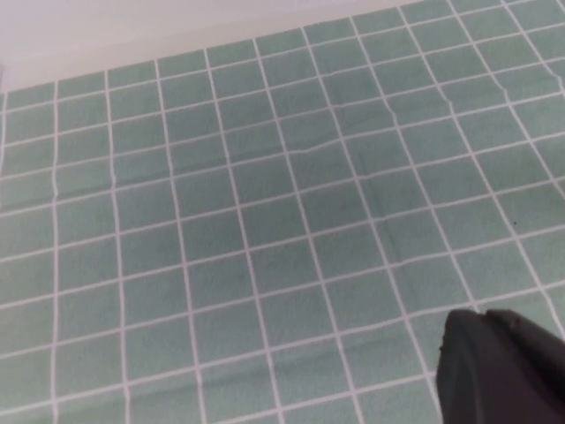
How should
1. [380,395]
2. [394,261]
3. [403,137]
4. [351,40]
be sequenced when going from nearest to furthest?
[380,395] < [394,261] < [403,137] < [351,40]

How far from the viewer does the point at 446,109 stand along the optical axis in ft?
1.752

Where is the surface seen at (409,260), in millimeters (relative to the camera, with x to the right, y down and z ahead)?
(108, 33, 436)

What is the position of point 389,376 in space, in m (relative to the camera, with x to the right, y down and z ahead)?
(0.080, 0.112, 0.383)

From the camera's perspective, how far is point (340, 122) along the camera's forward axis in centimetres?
53.3

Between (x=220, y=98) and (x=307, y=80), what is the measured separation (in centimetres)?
9.5

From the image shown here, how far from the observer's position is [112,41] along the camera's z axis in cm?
62.0

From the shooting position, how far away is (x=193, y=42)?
2.029ft

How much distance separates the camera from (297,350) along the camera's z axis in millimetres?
400

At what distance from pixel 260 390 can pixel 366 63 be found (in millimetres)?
370

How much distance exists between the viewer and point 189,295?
43.3 centimetres

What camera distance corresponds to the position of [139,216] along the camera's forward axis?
0.482 metres

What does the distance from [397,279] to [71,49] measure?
1.489 ft

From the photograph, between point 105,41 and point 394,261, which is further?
point 105,41

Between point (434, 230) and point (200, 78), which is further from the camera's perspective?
point (200, 78)

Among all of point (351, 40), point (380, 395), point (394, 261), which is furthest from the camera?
point (351, 40)

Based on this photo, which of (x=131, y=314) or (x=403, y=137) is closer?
(x=131, y=314)

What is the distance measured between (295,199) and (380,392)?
0.183 m

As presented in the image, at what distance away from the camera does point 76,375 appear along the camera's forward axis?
403 millimetres

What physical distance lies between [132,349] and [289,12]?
0.420 metres

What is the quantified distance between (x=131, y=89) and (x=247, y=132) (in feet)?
0.484

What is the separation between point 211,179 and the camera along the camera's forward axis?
19.70 inches

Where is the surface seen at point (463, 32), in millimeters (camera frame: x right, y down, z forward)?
(208, -211, 604)
